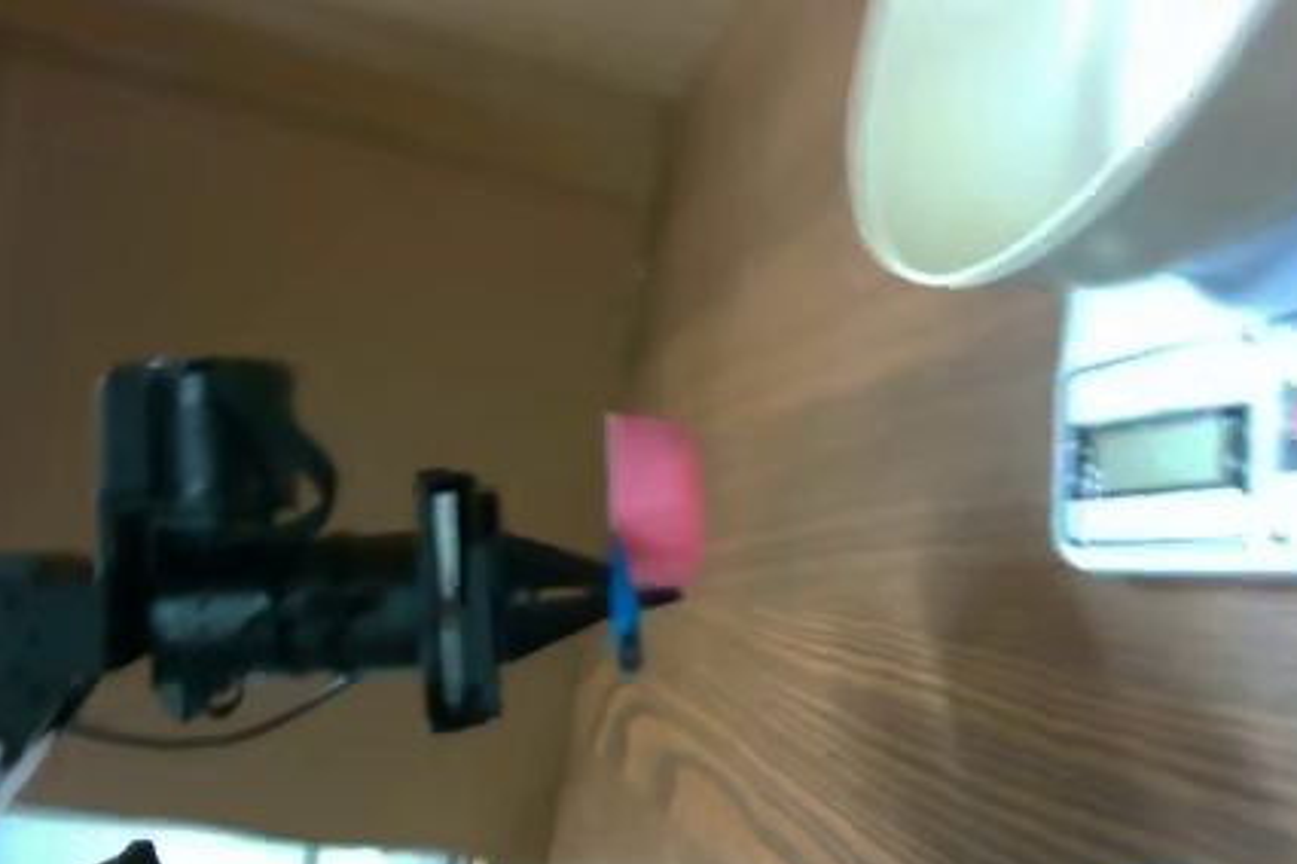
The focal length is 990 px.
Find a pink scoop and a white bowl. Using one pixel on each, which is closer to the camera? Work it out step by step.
Pink scoop: pixel (651, 453), depth ≈ 38.6 cm
White bowl: pixel (1094, 135), depth ≈ 29.3 cm
Depths: 29.3 < 38.6
Answer: white bowl
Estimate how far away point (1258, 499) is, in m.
0.246
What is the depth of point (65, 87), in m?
0.860
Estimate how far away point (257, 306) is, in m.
0.898
